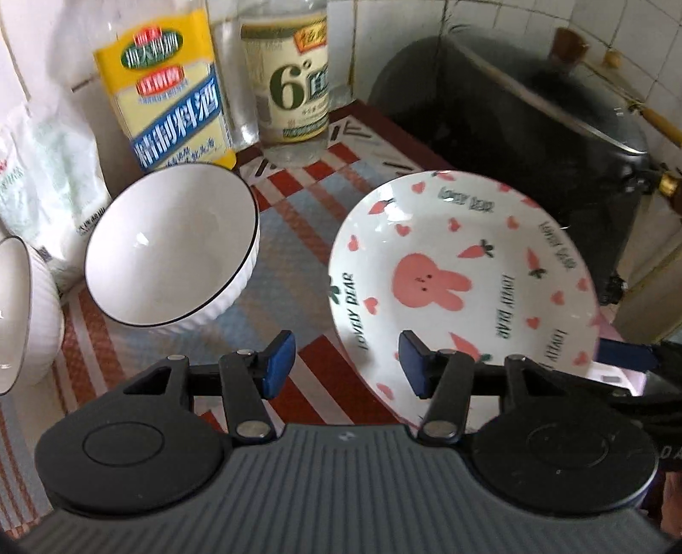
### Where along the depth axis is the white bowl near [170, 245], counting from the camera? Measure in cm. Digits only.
19.5

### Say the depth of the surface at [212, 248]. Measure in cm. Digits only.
19.7

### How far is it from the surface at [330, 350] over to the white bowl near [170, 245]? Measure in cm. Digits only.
12.8

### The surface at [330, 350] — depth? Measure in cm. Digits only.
19.4

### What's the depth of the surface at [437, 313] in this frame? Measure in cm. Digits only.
20.4

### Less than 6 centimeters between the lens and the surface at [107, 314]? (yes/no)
No

